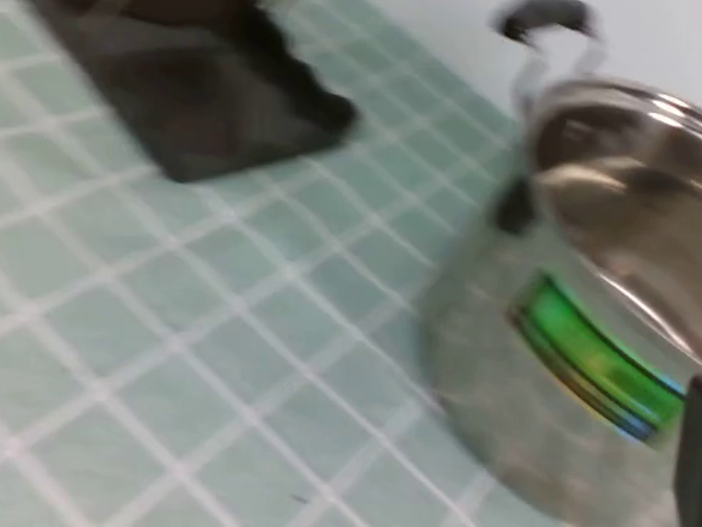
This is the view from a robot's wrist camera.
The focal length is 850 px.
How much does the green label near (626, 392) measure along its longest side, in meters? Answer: I'd guess 0.076 meters.
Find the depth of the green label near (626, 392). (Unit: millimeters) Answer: Depth: 348 millimeters.
